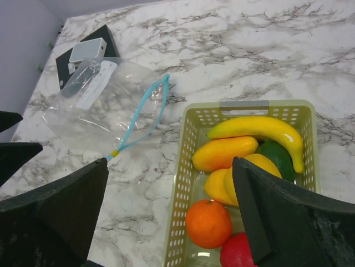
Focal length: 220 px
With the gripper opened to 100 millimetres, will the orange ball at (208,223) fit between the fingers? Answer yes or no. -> Yes.
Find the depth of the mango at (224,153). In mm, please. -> 368
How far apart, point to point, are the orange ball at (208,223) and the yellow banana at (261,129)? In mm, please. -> 168
